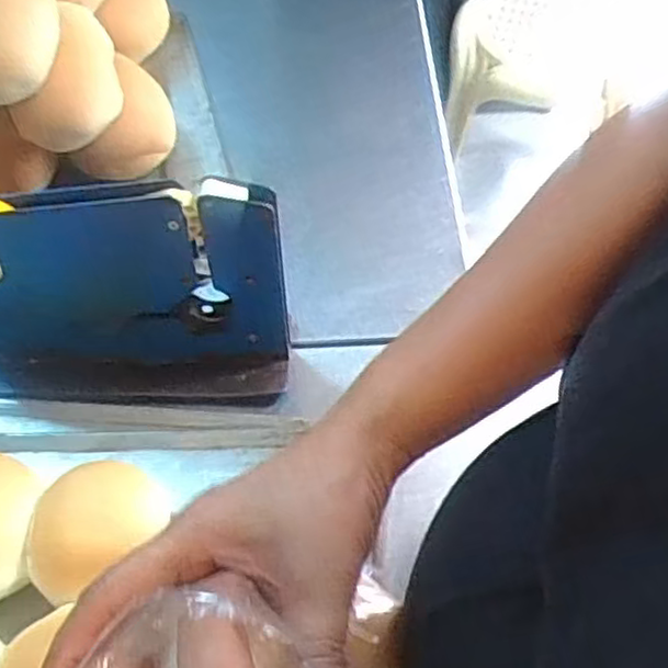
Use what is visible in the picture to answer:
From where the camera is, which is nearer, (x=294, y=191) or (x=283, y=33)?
(x=294, y=191)

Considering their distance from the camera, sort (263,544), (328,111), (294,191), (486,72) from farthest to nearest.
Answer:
1. (486,72)
2. (328,111)
3. (294,191)
4. (263,544)

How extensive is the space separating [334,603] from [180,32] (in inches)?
24.79

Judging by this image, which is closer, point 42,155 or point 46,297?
point 46,297

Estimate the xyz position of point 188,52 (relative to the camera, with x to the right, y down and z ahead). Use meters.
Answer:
(-0.136, -0.261, 0.724)

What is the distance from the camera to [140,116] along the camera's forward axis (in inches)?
23.73

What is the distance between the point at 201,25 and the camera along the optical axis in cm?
75.6

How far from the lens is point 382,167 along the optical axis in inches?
25.44

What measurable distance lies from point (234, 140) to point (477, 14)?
73.7cm

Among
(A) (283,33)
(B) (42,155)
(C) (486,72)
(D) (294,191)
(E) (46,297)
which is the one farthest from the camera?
(C) (486,72)

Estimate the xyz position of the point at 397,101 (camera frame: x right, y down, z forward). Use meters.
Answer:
(0.056, -0.206, 0.694)

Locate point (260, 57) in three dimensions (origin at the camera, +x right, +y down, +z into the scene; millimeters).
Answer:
(-73, -271, 770)

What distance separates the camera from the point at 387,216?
0.614 metres

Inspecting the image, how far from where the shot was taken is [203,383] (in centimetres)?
51.0

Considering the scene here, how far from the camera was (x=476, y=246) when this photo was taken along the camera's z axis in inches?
58.97

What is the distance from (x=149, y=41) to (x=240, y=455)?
0.429 meters

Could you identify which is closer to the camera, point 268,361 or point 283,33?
point 268,361

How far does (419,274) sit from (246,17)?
0.383m

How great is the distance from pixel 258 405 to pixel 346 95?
1.116 feet

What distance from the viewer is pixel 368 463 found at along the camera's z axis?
28.0 centimetres

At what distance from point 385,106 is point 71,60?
0.928 feet

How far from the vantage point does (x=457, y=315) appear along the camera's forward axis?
311 millimetres

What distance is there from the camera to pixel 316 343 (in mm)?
539
